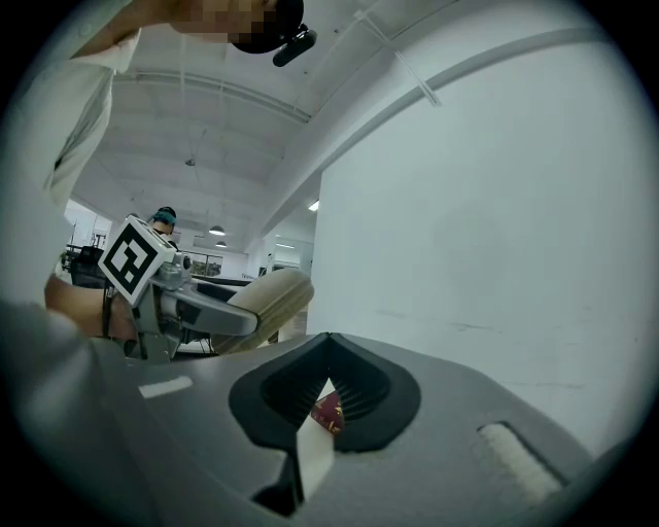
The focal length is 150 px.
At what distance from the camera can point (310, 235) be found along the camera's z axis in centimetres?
462.9

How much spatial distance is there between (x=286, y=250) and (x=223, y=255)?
7.906 ft

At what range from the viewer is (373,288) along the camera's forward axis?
677 millimetres

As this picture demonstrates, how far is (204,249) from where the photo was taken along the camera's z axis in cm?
477.8

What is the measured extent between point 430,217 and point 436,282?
0.23m

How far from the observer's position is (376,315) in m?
0.64

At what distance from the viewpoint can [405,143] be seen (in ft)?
1.97

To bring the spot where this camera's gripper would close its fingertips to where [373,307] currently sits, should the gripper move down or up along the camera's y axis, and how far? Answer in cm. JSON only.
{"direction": "down", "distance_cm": 15.2}

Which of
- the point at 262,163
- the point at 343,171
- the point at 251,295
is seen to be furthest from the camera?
the point at 262,163

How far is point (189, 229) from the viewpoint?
176.27 inches

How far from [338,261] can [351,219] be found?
25.6cm

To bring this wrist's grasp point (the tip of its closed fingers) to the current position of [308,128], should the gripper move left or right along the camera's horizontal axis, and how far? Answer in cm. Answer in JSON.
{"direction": "left", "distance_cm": 28.4}

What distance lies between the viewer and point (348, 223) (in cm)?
88.3

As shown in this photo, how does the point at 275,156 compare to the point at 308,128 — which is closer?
the point at 308,128

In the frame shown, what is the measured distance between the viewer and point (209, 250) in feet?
15.87

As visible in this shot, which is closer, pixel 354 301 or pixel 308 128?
pixel 354 301

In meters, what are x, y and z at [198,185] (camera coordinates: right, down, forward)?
(-3.698, -2.107, 3.366)

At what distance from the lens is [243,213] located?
194.78 inches

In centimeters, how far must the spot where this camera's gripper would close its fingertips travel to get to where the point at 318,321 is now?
95.0

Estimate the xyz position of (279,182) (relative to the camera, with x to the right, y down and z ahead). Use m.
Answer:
(-0.850, -1.317, 2.411)

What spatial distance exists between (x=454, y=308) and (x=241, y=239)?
5.67 m

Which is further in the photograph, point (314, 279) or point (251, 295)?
point (314, 279)

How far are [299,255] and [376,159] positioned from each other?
160.77 inches

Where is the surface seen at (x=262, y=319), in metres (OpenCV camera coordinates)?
(-0.073, 0.064, 0.155)

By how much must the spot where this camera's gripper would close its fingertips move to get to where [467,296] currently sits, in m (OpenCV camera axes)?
(0.414, 0.054, 0.260)

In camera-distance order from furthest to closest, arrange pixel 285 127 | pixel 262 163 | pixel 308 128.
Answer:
pixel 262 163 > pixel 285 127 > pixel 308 128

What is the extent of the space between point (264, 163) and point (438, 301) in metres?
3.76
